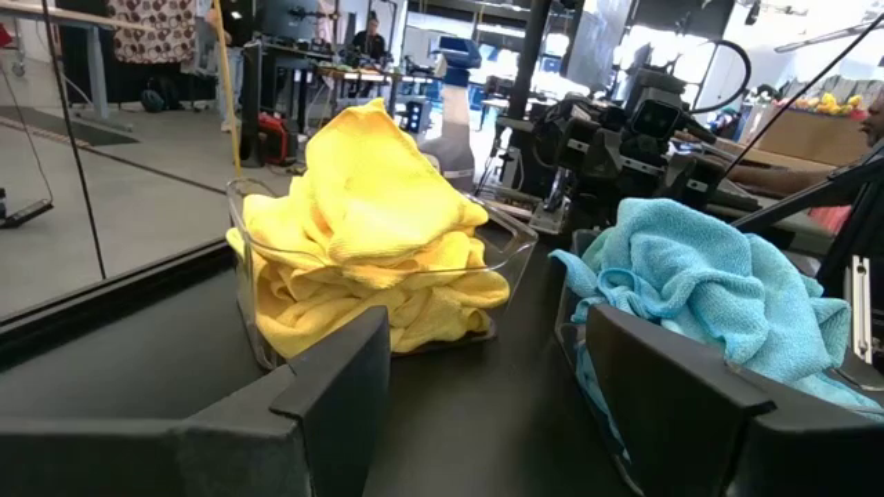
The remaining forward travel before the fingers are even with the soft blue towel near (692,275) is seventeen centimetres.
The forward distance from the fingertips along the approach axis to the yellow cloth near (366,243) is eighteen centimetres.
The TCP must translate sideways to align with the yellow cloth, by six centimetres to the left.
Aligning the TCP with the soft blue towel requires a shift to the right.
